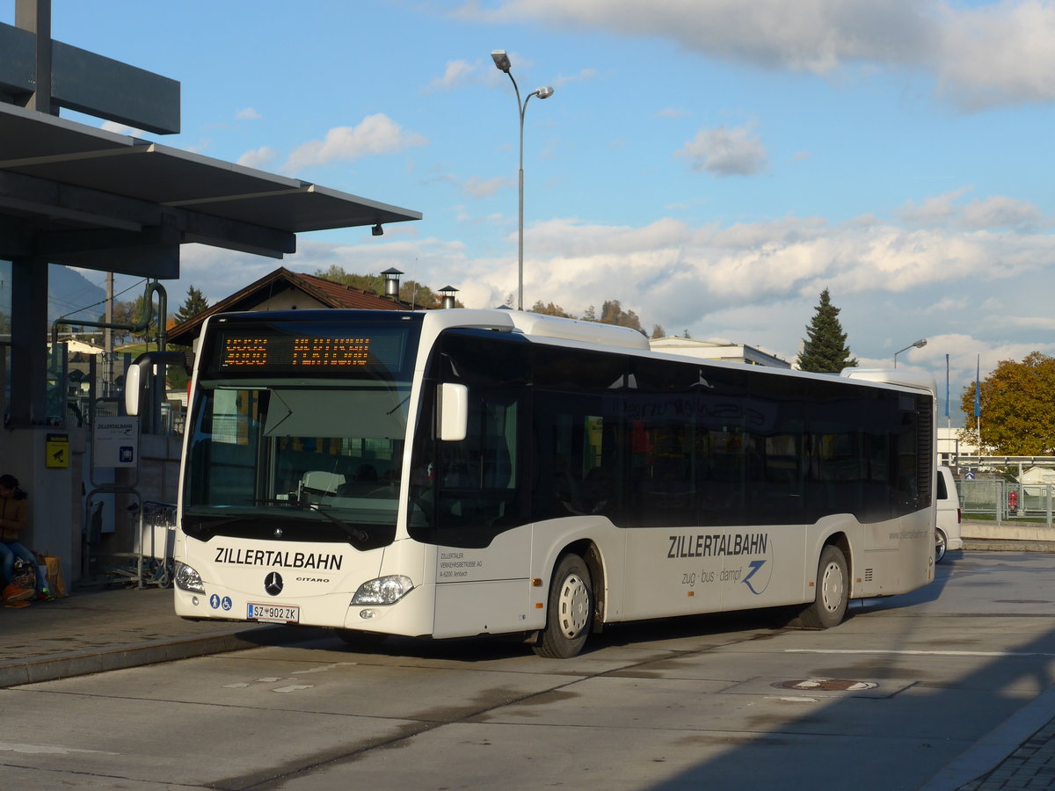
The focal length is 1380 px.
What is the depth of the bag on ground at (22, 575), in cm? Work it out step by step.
Edge pixels: (17, 559), (34, 592)
Physical size ≈ 39.8 cm
Apparent size = √((34 − 17)² + (592 − 559)²) = 37 px
Distance from the camera = focal length × physical size / apparent size = 1380 × 39.8 / 37 = 1484.4 cm
